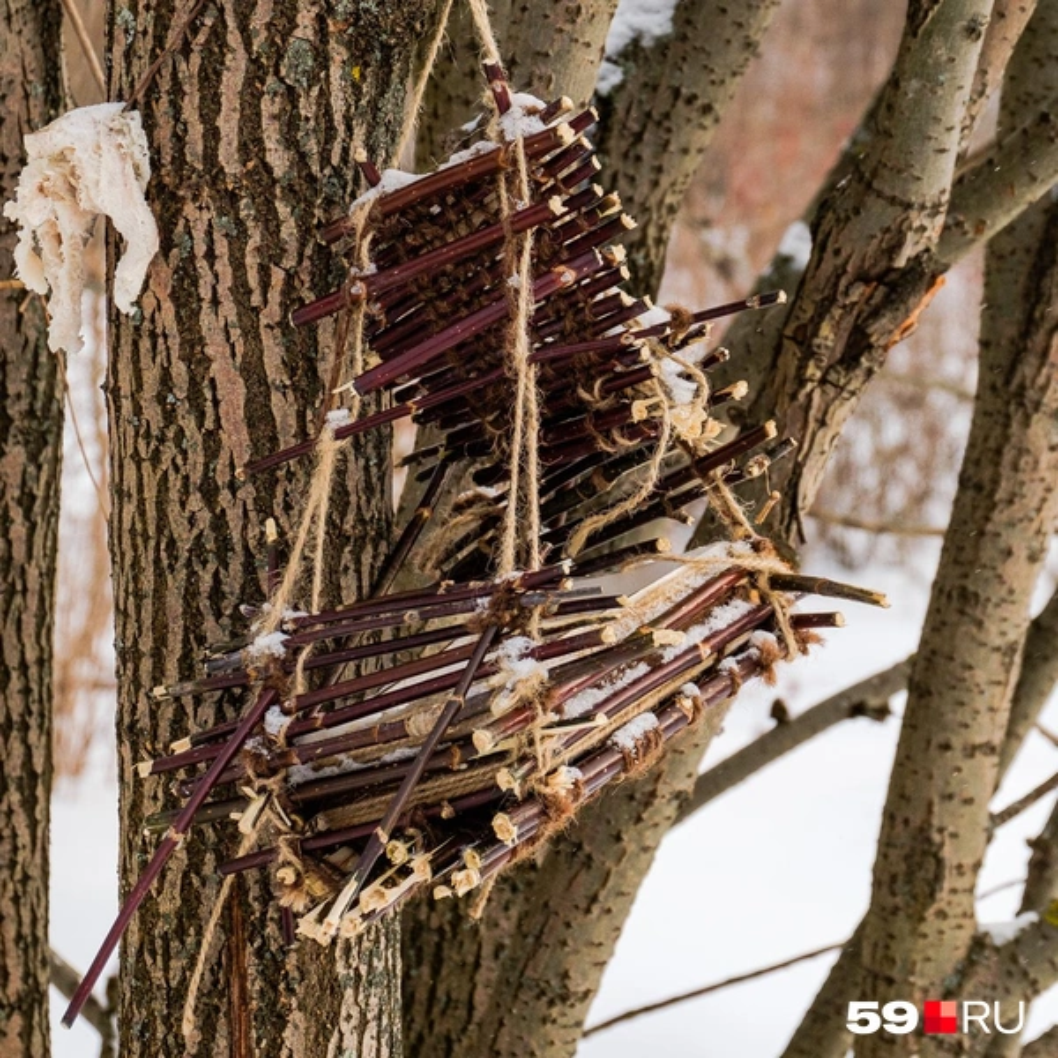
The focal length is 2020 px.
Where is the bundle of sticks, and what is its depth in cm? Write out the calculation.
Pixel: (484, 640)
Edge pixels: (357, 930), (589, 111)
Size in pixels = sqrt((589 - 357)^2 + (930 - 111)^2) = 851 px
Actual size ≈ 35.2 cm
Depth = focal length * actual size / size in pixels = 2020 * 35.2 / 851 = 83.6 cm
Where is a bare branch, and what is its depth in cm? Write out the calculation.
Pixel: (707, 988)
Edge pixels: (584, 1034), (845, 942)
Size in pixels = sqrt((845 - 584)^2 + (1034 - 942)^2) = 277 px
Actual size ≈ 17.3 cm
Depth = focal length * actual size / size in pixels = 2020 * 17.3 / 277 = 126.2 cm
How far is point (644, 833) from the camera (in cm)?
115.2
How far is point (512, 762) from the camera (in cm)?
81.3
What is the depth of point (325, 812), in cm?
83.2
